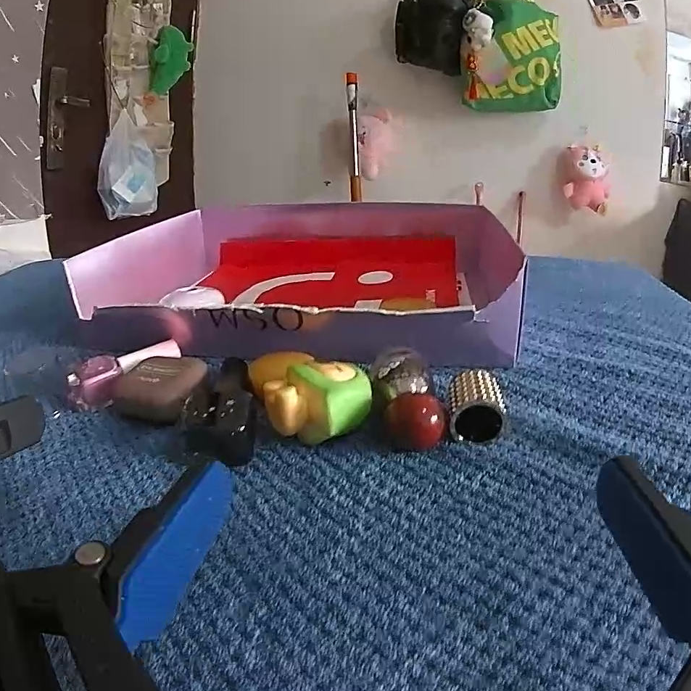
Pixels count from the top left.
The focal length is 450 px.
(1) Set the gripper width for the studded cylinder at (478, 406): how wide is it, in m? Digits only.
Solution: 0.024
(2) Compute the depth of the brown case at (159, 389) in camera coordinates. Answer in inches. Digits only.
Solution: 7.8
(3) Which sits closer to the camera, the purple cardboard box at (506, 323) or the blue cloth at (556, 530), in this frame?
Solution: blue cloth
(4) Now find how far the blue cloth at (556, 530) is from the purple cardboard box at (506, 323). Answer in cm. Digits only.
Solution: 12.9
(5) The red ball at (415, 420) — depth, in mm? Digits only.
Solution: 183
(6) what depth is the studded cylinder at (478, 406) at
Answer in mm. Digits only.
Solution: 188
